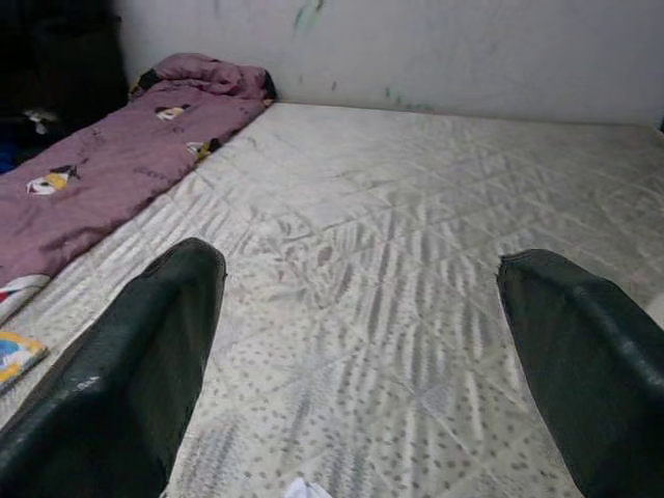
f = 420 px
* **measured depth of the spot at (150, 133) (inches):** 45.9
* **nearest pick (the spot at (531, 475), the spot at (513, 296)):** spot at (513, 296)
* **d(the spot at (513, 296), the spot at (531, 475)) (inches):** 17.5
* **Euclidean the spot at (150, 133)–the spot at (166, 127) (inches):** 2.0
